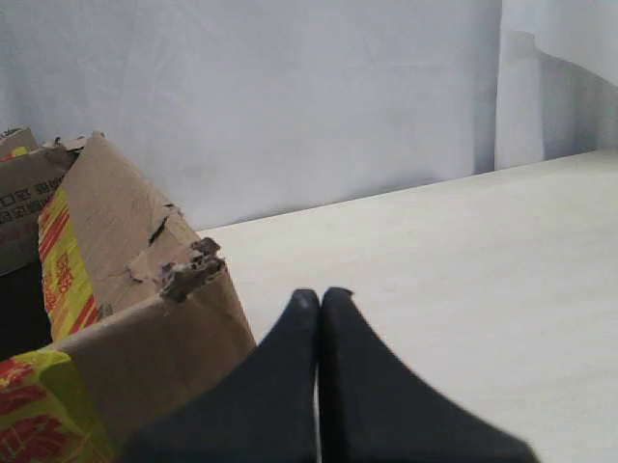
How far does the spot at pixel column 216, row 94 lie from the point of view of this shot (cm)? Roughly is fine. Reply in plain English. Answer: From the viewpoint of this photo, the spot at pixel column 216, row 94 is 65 centimeters away.
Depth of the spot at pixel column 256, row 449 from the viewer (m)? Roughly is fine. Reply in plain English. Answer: The depth of the spot at pixel column 256, row 449 is 0.05 meters.
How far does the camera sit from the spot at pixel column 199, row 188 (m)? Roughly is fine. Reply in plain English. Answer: In this image, the depth of the spot at pixel column 199, row 188 is roughly 0.70 meters.
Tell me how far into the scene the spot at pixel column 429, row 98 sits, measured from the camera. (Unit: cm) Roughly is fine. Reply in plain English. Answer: The spot at pixel column 429, row 98 sits 68 centimeters from the camera.
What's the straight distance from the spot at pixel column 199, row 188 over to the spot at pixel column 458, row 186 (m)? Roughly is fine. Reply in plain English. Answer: The Euclidean distance from the spot at pixel column 199, row 188 to the spot at pixel column 458, row 186 measures 0.38 meters.
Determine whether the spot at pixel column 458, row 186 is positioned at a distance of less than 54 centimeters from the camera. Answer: nope
